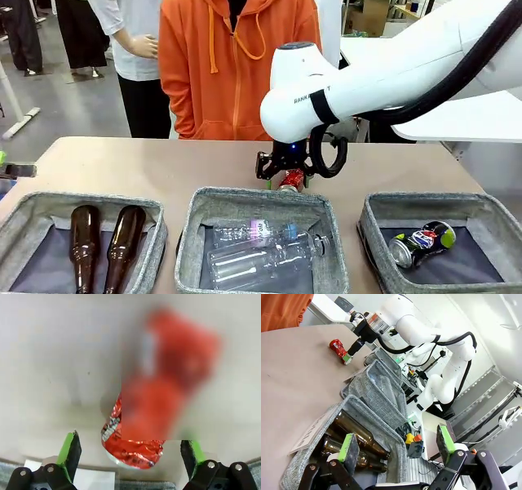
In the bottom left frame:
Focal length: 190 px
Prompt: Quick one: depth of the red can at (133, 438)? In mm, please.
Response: 145 millimeters.

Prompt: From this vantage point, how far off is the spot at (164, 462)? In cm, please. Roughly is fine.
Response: 21 centimeters.

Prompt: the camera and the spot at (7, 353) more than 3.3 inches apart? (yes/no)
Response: Yes.

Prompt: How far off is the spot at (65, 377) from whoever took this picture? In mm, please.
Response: 164 millimeters.

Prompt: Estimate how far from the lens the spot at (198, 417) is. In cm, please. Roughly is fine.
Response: 19 centimeters.

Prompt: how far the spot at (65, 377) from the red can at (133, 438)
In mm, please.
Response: 81 millimeters.

